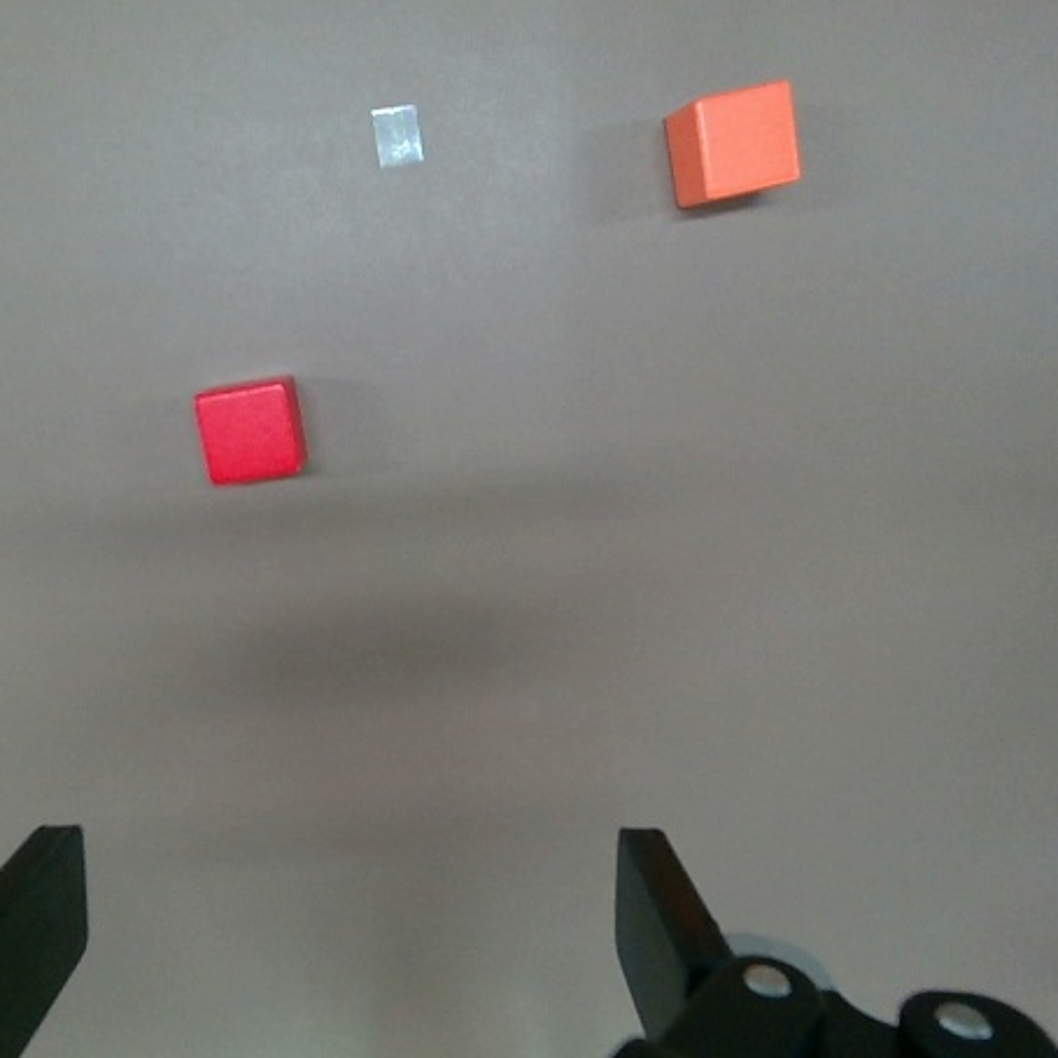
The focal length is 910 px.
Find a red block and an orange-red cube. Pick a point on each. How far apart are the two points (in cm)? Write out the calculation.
Red block: pixel (250, 427), depth ≈ 47.2 cm
Orange-red cube: pixel (732, 143), depth ≈ 44.8 cm
Offset across the image ≈ 28.2 cm
Depth offset = 47.2 - 44.8 = 2.4 cm
Distance = √(offset across the image² + depth offset²) = √(28.2² + 2.4²) = 28.3 cm
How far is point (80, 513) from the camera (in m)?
0.527
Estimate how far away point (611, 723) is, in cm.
57.2
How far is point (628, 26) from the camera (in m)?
0.482
